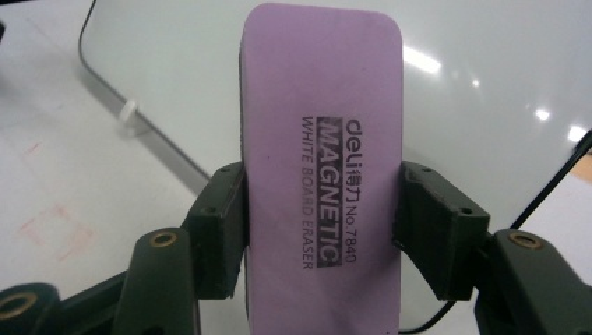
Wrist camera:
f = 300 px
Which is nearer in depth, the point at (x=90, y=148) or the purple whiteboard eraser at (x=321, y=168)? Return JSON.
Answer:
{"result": "purple whiteboard eraser at (x=321, y=168)"}
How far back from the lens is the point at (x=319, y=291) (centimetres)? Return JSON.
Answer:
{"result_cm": 9.1}
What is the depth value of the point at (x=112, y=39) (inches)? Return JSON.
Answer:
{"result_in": 11.3}
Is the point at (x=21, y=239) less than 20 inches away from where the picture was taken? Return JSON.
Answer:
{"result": true}
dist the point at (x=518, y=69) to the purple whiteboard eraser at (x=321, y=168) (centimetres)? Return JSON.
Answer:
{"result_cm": 13.2}
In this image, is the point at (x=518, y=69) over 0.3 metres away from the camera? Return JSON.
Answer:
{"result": false}
